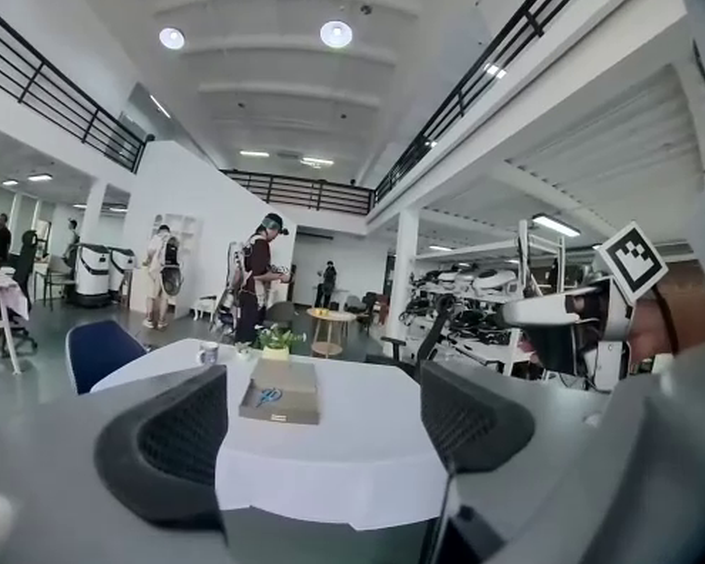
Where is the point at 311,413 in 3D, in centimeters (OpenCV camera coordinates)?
(-11.3, 39.0, 58.0)

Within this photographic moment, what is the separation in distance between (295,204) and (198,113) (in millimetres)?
4398

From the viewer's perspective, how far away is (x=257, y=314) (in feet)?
5.920

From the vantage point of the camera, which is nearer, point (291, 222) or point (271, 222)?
point (271, 222)

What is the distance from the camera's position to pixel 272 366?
80.2cm

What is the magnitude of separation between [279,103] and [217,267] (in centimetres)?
527.4

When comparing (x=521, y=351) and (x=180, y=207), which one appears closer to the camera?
(x=521, y=351)

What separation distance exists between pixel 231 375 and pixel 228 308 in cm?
116.5

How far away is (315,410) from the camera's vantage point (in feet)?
1.949

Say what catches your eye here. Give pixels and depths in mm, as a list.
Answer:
- box [281,399]: 656 mm

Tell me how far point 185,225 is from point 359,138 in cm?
622.8

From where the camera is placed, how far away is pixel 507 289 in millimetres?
1736

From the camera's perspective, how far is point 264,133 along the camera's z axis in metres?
6.242

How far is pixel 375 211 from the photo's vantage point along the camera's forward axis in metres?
4.822

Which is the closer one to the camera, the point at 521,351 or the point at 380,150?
the point at 521,351

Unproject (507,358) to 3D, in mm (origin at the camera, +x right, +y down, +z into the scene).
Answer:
(1098, 549, 1348)

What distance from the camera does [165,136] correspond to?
4272 mm

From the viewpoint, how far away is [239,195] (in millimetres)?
3594
